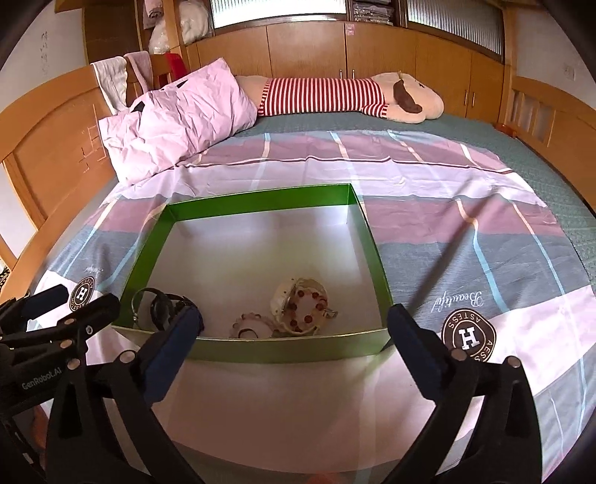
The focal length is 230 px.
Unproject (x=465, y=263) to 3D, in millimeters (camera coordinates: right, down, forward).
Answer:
(249, 30, 266)

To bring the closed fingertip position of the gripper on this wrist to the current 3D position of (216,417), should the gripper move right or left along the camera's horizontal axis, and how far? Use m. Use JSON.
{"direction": "left", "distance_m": 0.078}

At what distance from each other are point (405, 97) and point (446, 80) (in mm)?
525

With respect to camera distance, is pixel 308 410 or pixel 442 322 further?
pixel 442 322

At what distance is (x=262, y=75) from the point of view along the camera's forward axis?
0.949 meters

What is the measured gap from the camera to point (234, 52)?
849mm

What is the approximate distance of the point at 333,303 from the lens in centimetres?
25.6

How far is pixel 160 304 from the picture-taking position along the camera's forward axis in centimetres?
24.1

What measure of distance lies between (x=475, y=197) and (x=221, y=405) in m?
0.569

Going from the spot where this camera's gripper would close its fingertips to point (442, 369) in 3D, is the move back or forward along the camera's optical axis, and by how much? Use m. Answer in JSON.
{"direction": "back", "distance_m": 0.076}

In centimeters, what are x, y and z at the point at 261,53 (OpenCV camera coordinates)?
(-16.7, -96.1, 85.9)

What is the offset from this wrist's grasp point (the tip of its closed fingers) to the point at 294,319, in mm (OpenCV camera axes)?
(-1, 41, 93)

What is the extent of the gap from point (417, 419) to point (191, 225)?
15.53 inches

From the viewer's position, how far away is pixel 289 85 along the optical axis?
2.677ft

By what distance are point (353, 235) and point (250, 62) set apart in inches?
44.55

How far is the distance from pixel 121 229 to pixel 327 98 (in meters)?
0.879

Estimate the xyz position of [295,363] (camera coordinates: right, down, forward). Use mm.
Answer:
(1, 123, 210)

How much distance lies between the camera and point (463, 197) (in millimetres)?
374

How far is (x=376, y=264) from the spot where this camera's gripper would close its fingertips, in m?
0.115

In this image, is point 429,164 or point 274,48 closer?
point 429,164

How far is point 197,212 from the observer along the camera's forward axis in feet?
1.059

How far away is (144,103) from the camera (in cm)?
54.7

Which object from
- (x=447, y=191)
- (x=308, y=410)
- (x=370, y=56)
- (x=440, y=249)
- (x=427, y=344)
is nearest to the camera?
(x=427, y=344)

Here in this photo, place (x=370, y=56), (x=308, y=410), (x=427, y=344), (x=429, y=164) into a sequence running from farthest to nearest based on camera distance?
(x=370, y=56), (x=429, y=164), (x=308, y=410), (x=427, y=344)

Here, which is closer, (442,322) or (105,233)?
(442,322)

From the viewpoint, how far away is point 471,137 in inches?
26.13

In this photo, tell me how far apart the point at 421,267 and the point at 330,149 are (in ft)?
1.327
